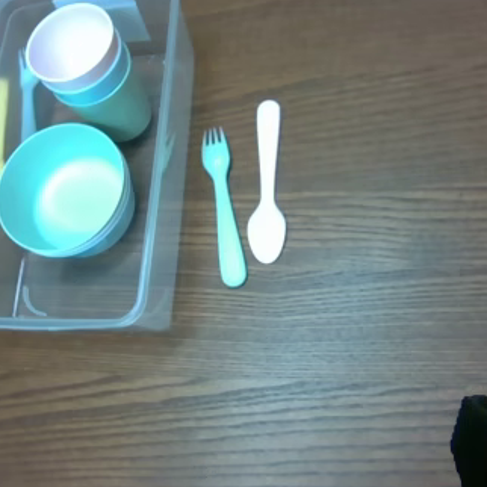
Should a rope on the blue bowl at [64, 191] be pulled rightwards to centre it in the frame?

Yes.

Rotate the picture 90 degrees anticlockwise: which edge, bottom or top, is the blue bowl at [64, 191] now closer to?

Bottom.

